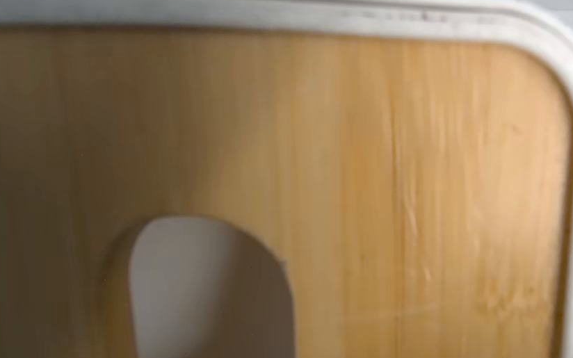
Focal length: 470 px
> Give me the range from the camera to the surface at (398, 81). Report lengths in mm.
60 mm.
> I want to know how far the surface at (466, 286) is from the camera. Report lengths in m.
0.065 m.
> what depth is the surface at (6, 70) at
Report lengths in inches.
2.9 in.
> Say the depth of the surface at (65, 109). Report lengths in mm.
74 mm.
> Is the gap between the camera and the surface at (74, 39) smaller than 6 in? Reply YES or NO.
YES.
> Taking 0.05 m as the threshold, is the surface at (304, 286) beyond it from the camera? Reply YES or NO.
YES.
